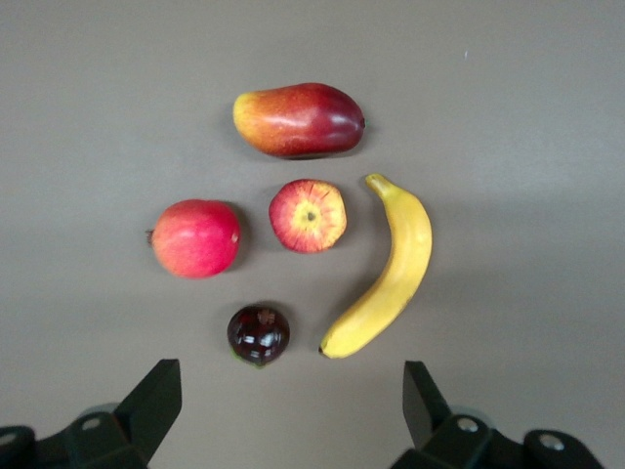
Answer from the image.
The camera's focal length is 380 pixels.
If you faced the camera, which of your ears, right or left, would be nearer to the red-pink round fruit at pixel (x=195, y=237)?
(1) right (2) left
1
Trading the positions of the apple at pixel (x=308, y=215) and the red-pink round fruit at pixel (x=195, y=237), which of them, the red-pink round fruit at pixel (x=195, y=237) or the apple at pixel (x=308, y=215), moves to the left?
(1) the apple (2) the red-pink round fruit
1
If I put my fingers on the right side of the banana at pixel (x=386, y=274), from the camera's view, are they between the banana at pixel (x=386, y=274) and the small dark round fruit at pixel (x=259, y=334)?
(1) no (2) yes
1
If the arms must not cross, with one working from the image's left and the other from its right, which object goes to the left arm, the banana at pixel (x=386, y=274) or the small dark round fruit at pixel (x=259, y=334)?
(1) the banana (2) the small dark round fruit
2
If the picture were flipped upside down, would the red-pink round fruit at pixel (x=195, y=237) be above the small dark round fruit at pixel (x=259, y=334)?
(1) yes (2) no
2
